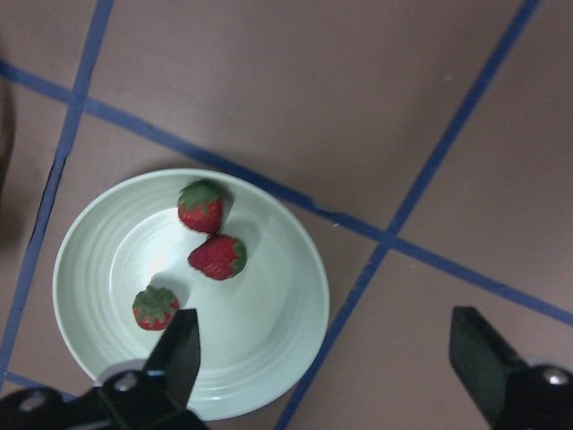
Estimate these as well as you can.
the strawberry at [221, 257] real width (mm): 33
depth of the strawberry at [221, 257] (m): 0.28
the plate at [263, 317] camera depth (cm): 32
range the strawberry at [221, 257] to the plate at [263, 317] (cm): 7
